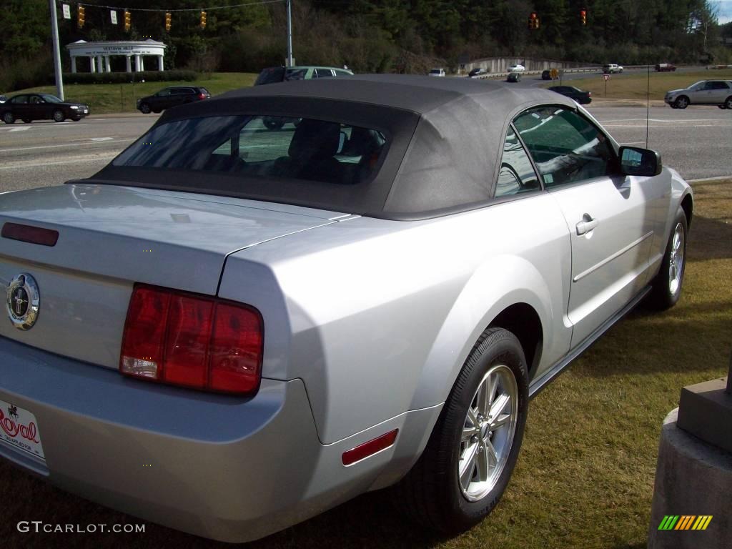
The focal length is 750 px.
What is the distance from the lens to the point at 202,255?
1931mm

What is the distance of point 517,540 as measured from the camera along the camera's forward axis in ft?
8.63

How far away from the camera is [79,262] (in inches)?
81.6

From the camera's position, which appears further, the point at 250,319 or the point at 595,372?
the point at 595,372

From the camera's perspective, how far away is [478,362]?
97.0 inches

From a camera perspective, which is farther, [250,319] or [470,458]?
[470,458]

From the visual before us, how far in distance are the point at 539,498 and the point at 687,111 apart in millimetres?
33387

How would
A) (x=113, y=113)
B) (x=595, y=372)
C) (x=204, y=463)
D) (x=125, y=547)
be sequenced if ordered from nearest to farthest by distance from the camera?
1. (x=204, y=463)
2. (x=125, y=547)
3. (x=595, y=372)
4. (x=113, y=113)

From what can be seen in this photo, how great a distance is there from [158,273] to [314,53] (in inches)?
3065

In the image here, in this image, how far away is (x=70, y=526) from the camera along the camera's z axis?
2.67m

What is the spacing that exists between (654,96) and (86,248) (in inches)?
2001

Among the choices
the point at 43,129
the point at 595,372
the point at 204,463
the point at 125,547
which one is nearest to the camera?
the point at 204,463

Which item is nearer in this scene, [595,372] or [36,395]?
[36,395]

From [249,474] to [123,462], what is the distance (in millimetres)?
357

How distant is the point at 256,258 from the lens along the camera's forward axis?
192 centimetres

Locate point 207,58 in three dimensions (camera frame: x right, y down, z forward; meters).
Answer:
(-16.34, -22.24, 77.19)

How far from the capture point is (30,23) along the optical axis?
76000 mm

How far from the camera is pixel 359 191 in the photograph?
8.42 feet

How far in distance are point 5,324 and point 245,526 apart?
99 centimetres

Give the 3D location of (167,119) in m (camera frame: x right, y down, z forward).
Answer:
(-0.92, -0.71, 3.45)

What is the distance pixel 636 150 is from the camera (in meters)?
3.97

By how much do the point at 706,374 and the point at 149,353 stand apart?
324 centimetres

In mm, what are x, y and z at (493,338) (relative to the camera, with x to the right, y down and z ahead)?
(436, 219, 2559)
